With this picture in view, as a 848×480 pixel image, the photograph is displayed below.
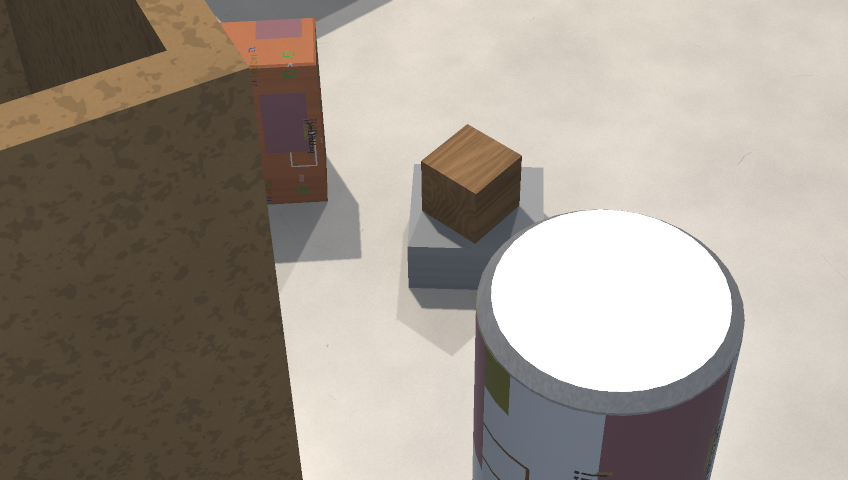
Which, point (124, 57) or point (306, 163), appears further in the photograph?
point (306, 163)

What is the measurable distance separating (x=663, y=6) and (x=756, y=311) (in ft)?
0.594

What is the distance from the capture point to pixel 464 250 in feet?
1.760

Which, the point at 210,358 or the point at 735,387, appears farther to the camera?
the point at 735,387

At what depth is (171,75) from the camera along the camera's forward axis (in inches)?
11.89

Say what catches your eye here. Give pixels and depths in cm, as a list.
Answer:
- cube [471,183]: 52.2 cm

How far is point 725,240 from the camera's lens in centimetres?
56.8

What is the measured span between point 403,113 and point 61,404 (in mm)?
299

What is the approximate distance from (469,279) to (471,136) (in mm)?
54

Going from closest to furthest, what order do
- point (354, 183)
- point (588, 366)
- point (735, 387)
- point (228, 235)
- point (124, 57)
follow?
point (228, 235), point (124, 57), point (588, 366), point (735, 387), point (354, 183)

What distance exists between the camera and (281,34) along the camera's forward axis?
543 mm

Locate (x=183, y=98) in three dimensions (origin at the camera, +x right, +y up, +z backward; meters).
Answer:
(-0.049, 0.029, -0.301)

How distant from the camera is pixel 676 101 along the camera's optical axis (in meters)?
0.623

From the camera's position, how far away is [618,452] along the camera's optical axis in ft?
1.297

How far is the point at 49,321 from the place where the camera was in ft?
1.067

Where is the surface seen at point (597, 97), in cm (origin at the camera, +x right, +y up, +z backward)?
(7.4, 6.1, -62.5)

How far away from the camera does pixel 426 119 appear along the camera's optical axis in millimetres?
617
